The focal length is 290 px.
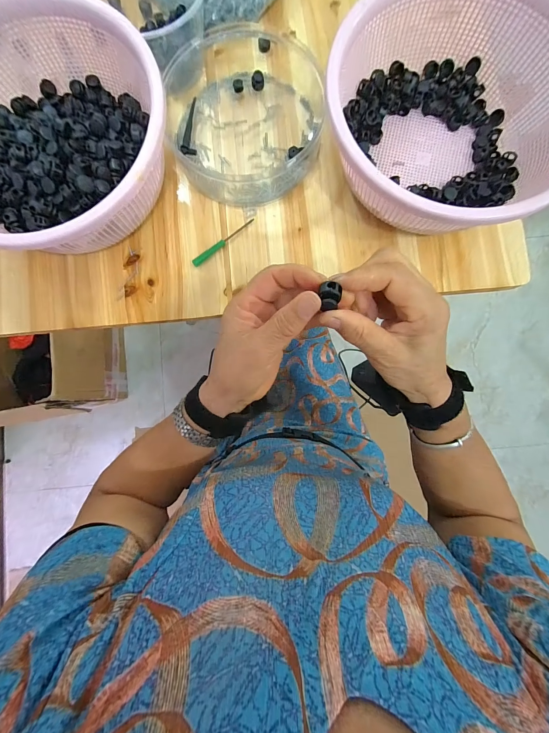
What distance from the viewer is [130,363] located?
117.4 centimetres

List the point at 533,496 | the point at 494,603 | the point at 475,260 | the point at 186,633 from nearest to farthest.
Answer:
1. the point at 186,633
2. the point at 494,603
3. the point at 475,260
4. the point at 533,496

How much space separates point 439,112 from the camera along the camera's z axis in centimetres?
38.2

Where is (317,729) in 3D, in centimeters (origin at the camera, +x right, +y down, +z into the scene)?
(1.8, 15.2, 12.3)

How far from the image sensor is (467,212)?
0.273 meters

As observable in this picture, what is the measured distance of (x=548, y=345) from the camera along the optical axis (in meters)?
1.151

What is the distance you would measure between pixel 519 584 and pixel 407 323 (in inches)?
8.29

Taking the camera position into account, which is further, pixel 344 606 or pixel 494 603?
pixel 494 603

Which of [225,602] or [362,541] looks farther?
[362,541]

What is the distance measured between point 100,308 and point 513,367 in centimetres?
138.5

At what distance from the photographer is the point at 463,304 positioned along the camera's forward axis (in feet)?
3.762

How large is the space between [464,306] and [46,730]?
54.36 inches

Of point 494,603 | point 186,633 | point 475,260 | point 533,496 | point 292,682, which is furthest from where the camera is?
point 533,496

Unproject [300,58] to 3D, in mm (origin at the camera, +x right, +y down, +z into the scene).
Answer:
(36, -424, 404)

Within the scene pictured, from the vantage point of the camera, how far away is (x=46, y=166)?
0.318 m

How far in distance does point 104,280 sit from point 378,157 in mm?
396

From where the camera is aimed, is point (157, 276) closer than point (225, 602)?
No

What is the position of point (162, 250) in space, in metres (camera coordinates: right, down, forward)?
(-0.150, -0.154, 0.390)

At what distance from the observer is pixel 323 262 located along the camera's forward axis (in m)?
0.381

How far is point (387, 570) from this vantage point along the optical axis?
20.0 centimetres

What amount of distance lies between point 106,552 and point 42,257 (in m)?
0.384

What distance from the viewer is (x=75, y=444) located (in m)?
1.153

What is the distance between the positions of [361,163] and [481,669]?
38.8 cm
